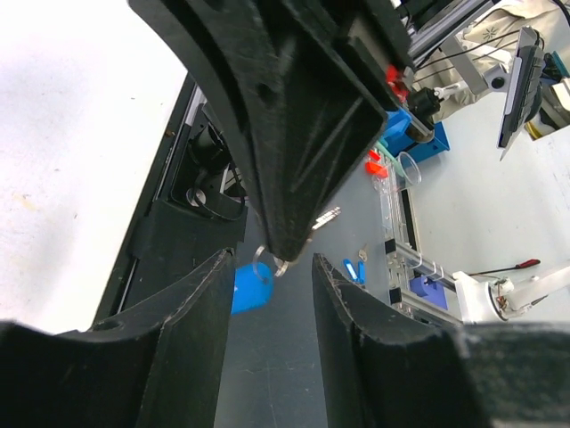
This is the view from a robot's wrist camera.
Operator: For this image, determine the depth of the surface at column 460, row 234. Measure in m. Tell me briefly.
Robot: Somewhere near 2.30 m.
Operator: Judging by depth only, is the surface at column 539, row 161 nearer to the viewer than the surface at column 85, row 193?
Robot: Nope
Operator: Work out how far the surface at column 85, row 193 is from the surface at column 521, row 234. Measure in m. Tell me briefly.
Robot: My estimate is 2.28 m.
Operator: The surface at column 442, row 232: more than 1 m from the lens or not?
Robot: Yep
